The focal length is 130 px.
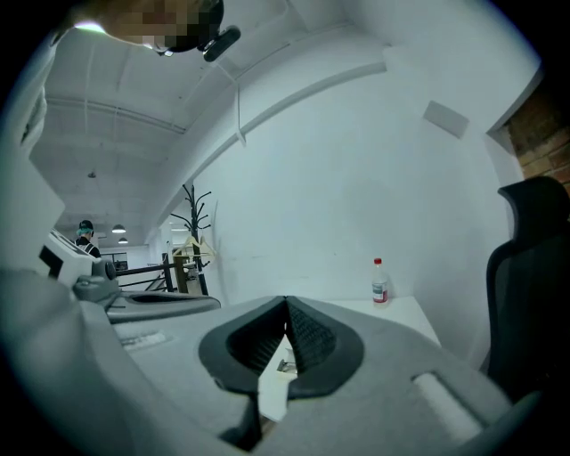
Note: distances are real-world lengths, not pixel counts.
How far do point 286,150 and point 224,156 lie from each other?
804 mm

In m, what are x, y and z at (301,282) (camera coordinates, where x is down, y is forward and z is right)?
(0.351, 0.805, 0.100)

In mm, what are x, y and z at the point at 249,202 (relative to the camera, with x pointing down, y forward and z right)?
(-195, 1051, -286)

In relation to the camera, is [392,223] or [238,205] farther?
[238,205]

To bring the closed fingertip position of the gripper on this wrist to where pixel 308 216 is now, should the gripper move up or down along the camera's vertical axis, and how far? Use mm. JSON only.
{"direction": "up", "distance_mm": 113}

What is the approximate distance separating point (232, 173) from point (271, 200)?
577 millimetres

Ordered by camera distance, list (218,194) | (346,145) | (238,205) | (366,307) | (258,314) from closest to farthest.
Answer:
(258,314) → (366,307) → (346,145) → (238,205) → (218,194)

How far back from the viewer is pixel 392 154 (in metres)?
0.541

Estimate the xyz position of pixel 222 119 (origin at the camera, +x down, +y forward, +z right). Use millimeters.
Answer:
(-1297, 1285, -765)

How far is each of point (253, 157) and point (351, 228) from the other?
94.0 centimetres

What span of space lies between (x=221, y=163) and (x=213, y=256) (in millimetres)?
1034

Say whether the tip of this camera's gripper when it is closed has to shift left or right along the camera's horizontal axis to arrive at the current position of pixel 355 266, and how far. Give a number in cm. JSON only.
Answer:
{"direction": "right", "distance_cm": 37.4}

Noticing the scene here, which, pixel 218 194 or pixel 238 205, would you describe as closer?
pixel 238 205

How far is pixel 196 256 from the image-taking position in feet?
3.405

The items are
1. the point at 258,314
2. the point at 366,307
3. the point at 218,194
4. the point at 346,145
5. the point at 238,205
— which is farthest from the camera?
the point at 218,194

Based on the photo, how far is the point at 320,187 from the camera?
0.753 metres

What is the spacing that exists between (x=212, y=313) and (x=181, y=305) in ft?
0.184

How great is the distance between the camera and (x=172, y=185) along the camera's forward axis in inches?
85.99

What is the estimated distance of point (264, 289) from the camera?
963 millimetres

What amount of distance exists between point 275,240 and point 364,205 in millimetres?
589

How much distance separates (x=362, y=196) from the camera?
0.634 m

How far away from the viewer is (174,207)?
97.60 inches

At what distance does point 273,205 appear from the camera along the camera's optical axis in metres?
0.925

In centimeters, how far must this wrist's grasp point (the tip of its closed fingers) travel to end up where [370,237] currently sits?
66.4

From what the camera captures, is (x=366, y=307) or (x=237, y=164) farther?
(x=237, y=164)

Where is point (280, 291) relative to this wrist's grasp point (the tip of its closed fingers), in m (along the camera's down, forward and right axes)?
(0.399, 0.778, -0.024)

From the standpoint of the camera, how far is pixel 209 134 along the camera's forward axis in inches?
55.88
